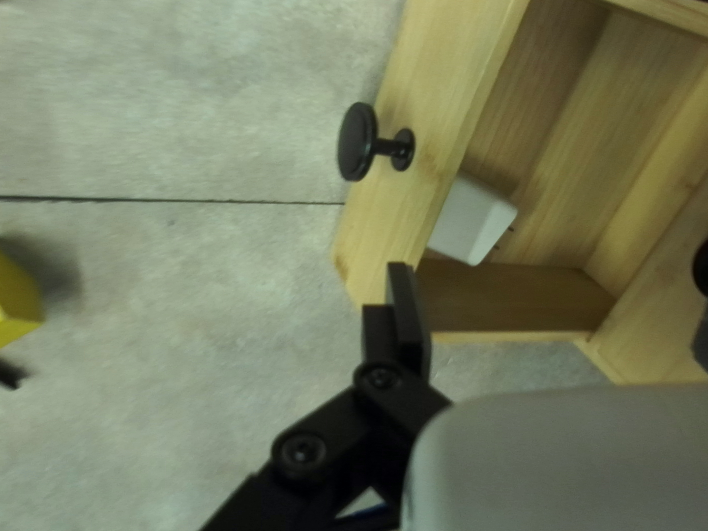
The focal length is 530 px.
1. Guess how far point x=102, y=193 is from the lens. Use inches. Tell me briefly.
Estimated at 8.7in.
2. Camera-to-point x=461, y=38 range? Use inches. Tell me briefly.
Roughly 7.0in.
3. Estimate depth: the pale block near x=469, y=222. Use inches. Tell me briefly.
I'd estimate 10.8in.
4. Find the distance between point x=453, y=269 and the camera. Use inches. Tell me briefly.
11.6in.
5. how far away is point x=181, y=476 from the camera in this shot
Use inches. Tell me briefly.
Around 13.9in.
6. How far away from the viewer does point x=187, y=509 sit? Use inches. Tell me briefly.
That's 14.8in.
7. Estimate depth: point x=411, y=169. Use inches. Tell me briefly.
About 8.0in.
8. What's the straight distance from point x=187, y=509 over to point x=102, y=193? Use inches. Tell me briefly.
Approximately 10.2in.
